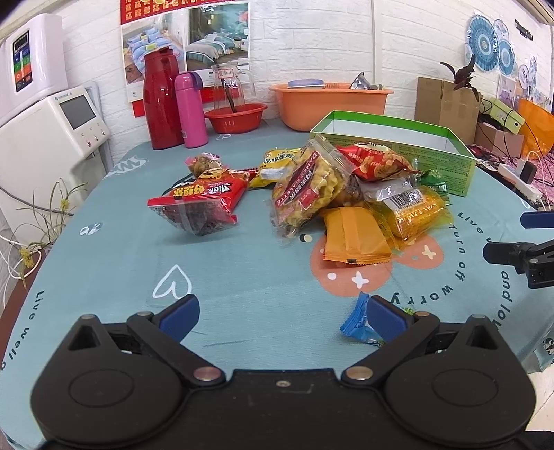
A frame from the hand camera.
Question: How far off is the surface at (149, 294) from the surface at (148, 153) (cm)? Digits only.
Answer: 54.1

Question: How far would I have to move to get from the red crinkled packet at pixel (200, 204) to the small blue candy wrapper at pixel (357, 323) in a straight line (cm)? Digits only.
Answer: 18.1

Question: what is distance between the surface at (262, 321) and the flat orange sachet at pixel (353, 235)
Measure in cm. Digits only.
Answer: 12.0

